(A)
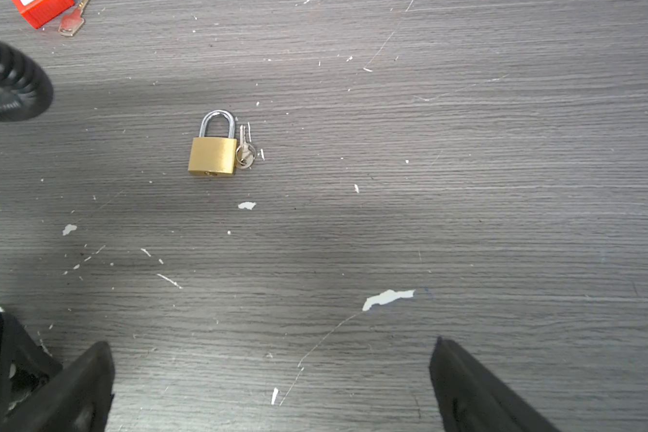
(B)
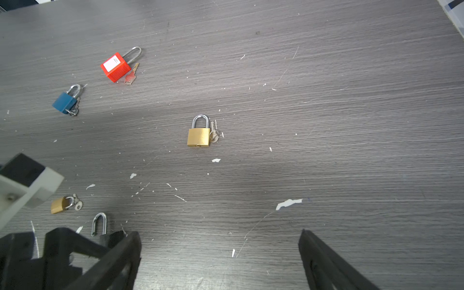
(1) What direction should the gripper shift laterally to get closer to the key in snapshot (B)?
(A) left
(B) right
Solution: A
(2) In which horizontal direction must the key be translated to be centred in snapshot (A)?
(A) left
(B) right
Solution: B
